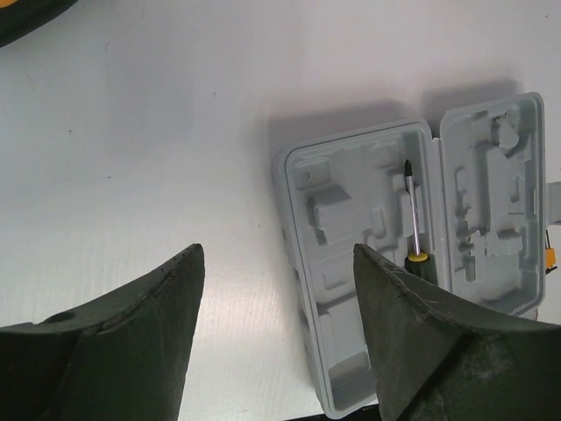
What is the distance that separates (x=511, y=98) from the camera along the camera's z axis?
0.895 ft

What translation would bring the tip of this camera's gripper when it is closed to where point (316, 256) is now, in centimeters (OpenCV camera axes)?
(2.5, 1.3, 8.6)

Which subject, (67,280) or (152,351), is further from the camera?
(67,280)

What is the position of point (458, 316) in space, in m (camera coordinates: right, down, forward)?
(0.038, 0.023, 0.073)

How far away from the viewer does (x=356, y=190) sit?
24.2cm

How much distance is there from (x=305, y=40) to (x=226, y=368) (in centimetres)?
22.2

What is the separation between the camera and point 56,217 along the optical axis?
0.582 ft

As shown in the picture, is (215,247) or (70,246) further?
(215,247)

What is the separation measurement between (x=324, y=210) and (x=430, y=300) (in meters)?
0.136

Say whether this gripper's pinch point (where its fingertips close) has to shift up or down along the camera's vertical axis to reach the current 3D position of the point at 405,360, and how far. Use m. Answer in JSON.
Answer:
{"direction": "down", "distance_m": 0.021}

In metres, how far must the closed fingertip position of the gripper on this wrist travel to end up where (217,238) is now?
0.075

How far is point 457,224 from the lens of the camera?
0.948 ft

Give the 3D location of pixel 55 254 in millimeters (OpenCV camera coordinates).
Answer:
(-121, 23, 180)

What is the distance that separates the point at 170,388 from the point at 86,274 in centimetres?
11.2

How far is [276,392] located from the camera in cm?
24.7

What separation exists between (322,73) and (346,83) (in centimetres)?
2.0

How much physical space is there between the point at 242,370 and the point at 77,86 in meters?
0.199

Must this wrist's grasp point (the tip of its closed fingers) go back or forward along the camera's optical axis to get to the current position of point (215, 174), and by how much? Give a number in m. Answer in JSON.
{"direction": "forward", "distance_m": 0.058}

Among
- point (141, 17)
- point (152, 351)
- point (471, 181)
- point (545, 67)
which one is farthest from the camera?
point (545, 67)

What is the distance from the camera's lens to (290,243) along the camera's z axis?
221 millimetres

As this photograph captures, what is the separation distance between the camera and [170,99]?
0.191m

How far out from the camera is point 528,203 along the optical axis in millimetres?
311

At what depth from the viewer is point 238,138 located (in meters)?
0.210

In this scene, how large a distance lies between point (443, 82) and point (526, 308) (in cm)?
22.9

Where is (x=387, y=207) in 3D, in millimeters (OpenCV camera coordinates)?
(77, -3, 254)

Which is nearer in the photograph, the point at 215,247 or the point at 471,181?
the point at 215,247

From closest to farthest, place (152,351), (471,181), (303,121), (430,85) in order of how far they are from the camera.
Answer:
1. (152,351)
2. (303,121)
3. (430,85)
4. (471,181)
